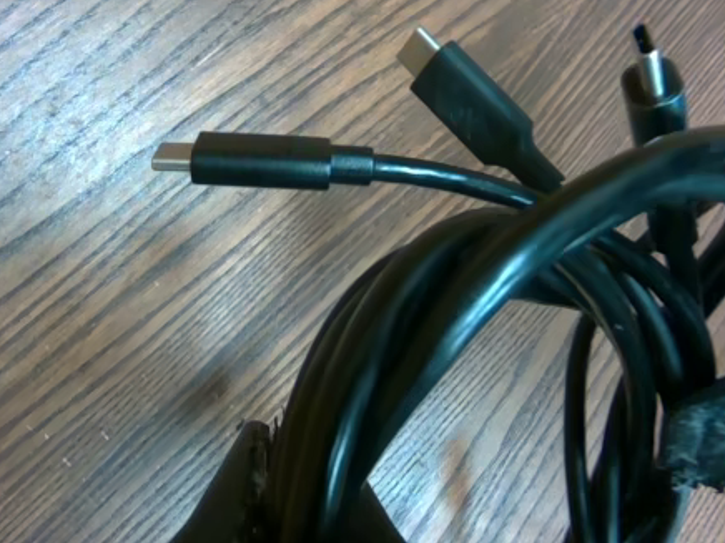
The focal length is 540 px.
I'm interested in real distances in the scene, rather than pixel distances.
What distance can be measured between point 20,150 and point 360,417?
0.135 m

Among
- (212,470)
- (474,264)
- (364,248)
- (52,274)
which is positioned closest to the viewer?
(474,264)

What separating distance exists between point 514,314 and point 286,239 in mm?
101

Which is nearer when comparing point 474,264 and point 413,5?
point 474,264

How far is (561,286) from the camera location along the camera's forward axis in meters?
0.097

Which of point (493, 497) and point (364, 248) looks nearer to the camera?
point (364, 248)

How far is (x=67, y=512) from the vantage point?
0.153 meters

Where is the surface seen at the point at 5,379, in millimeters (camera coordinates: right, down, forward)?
(-102, 31, 144)

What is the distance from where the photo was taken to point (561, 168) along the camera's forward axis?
23.4cm

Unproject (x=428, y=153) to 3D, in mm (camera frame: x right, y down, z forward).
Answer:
(24, -44, 205)

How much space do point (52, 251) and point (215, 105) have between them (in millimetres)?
68

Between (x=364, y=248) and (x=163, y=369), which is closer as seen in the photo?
(x=163, y=369)

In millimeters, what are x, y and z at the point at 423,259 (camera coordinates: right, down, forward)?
(8, -2, 75)

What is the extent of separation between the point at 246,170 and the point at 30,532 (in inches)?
5.37

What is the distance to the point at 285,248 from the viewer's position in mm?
181

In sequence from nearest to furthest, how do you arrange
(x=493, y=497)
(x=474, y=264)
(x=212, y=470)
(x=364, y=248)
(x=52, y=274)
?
(x=474, y=264) < (x=52, y=274) < (x=212, y=470) < (x=364, y=248) < (x=493, y=497)

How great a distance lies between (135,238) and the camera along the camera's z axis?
15.9 centimetres

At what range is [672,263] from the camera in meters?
0.106

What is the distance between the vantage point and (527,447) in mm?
232

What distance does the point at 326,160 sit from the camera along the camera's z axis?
0.294 feet

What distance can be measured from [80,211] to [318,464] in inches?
4.86

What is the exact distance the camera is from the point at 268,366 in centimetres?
18.0

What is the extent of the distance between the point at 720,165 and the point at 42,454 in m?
0.175
